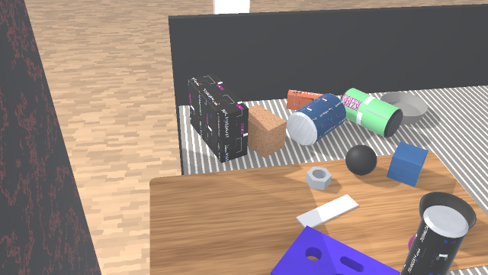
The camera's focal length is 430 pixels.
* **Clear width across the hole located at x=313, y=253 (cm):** 2.5
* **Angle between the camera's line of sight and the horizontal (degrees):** 36
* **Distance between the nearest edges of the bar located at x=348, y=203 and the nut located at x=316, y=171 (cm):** 3.0
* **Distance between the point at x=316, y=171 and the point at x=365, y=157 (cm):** 8.9
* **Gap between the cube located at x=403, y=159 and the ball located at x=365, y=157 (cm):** 2.3
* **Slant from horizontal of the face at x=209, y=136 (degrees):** 90
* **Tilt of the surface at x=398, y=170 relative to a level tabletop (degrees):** 90
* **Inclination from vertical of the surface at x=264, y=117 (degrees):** 90
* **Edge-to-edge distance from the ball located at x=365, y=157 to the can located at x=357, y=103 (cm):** 8.6
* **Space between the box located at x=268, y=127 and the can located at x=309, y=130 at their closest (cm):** 2.5
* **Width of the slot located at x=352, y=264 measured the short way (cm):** 1.5
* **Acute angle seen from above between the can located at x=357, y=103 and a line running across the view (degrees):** 46
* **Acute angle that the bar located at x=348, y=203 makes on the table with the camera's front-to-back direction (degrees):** 59
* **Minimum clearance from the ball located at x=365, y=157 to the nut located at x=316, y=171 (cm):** 3.9
